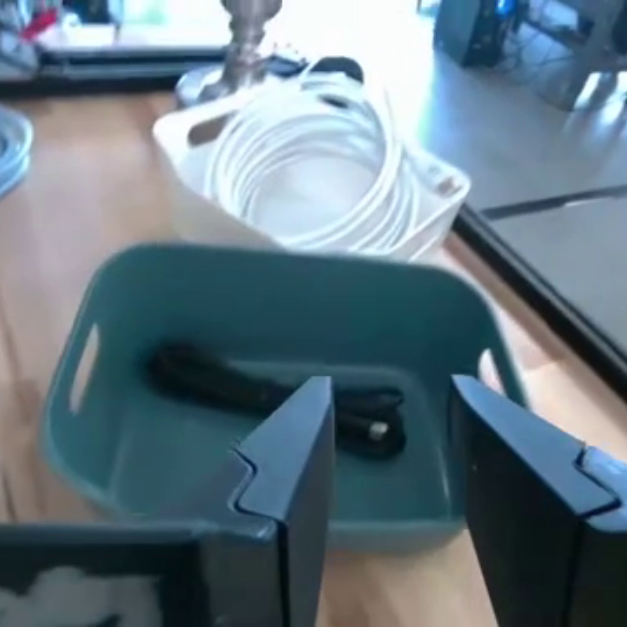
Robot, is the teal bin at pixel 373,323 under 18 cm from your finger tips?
nope
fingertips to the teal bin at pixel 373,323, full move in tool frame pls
right by 0.3 cm, down by 7.1 cm, forward by 21.8 cm
